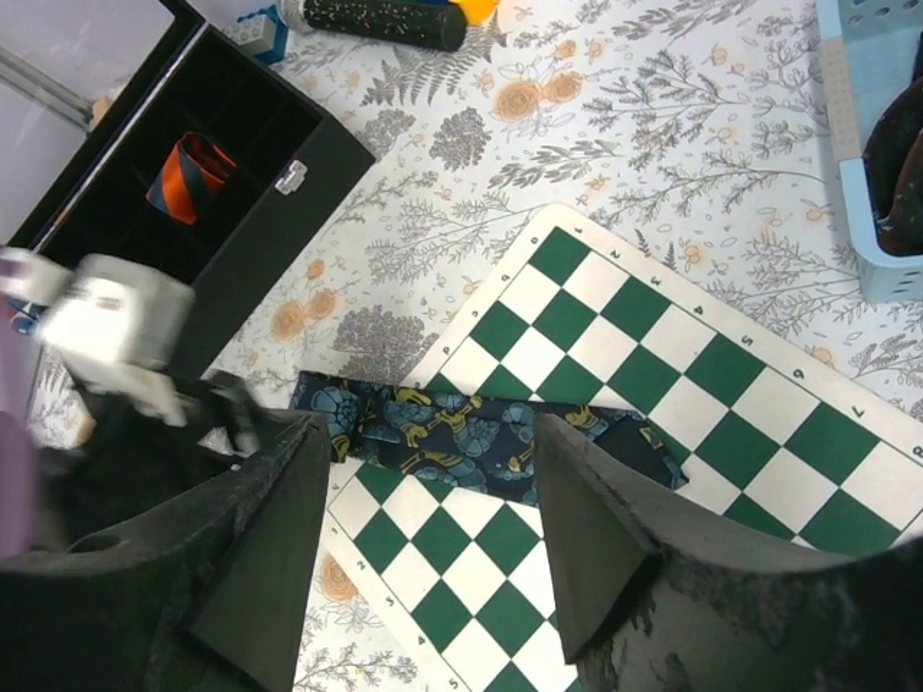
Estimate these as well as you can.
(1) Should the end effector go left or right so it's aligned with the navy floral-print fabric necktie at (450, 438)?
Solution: right
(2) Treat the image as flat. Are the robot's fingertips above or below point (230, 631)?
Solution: above
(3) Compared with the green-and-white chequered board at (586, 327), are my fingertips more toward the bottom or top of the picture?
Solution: bottom
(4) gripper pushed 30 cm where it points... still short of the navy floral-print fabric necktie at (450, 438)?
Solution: no
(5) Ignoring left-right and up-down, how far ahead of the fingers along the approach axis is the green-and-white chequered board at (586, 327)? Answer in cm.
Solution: 22.8 cm
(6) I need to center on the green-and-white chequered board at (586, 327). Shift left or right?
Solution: right
